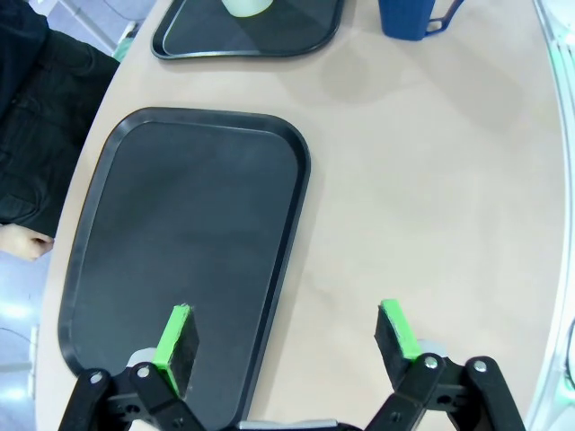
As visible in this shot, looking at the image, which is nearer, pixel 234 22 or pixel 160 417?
pixel 160 417

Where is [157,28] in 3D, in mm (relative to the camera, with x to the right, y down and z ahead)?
(-191, -285, 394)

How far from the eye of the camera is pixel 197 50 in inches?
14.89

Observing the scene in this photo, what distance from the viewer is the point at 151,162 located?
0.353m

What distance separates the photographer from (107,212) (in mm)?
353

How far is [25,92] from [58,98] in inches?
2.42

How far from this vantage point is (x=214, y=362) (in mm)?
289

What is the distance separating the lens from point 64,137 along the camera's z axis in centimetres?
41.7

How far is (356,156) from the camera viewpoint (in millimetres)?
306

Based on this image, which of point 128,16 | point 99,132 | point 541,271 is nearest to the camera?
point 541,271

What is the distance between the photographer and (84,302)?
0.335 metres

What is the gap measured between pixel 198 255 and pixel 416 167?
0.230 m

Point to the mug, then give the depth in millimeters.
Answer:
(413, 18), 280 millimeters

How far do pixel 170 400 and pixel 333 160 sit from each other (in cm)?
26.6

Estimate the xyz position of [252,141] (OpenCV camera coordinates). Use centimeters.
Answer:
(-3.6, -8.3, 32.9)

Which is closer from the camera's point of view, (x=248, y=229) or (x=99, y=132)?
(x=248, y=229)

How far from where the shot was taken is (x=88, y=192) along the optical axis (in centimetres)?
35.5

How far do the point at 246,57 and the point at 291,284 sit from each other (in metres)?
0.270
